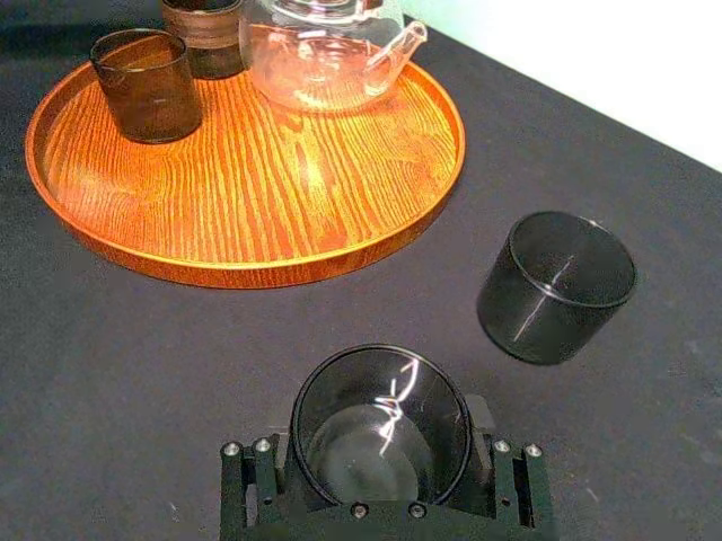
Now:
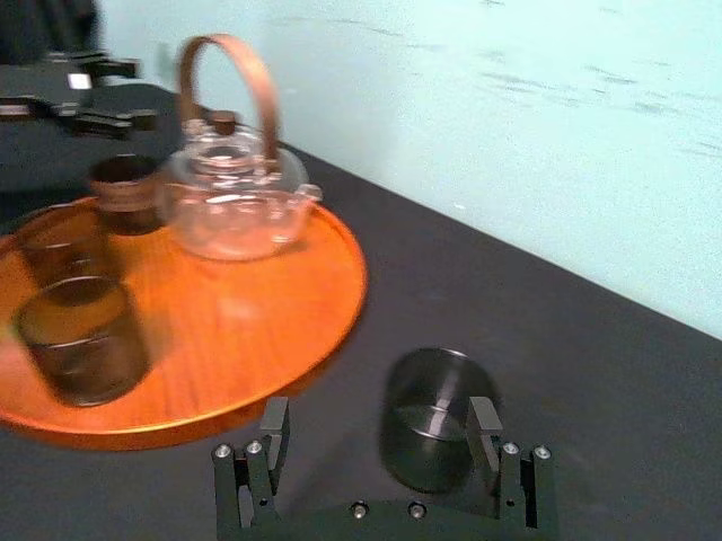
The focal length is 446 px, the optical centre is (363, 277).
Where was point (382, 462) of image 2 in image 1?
[483, 328]
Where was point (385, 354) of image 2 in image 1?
[484, 223]
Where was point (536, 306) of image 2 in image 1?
[656, 191]
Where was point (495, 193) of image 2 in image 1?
[623, 58]
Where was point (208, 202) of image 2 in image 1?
[294, 37]
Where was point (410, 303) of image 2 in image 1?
[511, 175]
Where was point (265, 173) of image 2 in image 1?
[365, 3]
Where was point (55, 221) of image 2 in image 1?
[132, 50]
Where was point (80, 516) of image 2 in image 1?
[176, 342]
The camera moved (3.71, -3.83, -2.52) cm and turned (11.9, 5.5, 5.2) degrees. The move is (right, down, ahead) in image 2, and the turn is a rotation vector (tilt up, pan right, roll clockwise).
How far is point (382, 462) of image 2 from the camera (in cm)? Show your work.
In image 1: (483, 328)
Lens distortion: small
Without the rotation = (483, 328) rotated by (-11.9, -5.5, -5.2) degrees = (451, 414)
Disparity in x = 451 - 382 = 69 px
Pixels from centre = 451 - 363 = 88 px
Depth = (focal length × move right - pixels from centre × move ahead) / disparity = (446 × 3.71 - 88 × (-2.52)) / 69 = (1654.66 - (-221.76)) / 69 = 1876.42 / 69 = 27.2 cm
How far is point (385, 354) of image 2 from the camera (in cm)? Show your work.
In image 1: (484, 223)
Lens distortion: small
Without the rotation = (484, 223) rotated by (-11.9, -5.5, -5.2) degrees = (437, 308)
Disparity in x = 437 - 385 = 52 px
Pixels from centre = 437 - 363 = 74 px
Depth = (focal length × move right - pixels from centre × move ahead) / disparity = (446 × 3.71 - 74 × (-2.52)) / 52 = (1654.66 - (-186.48)) / 52 = 1841.14 / 52 = 35.4 cm
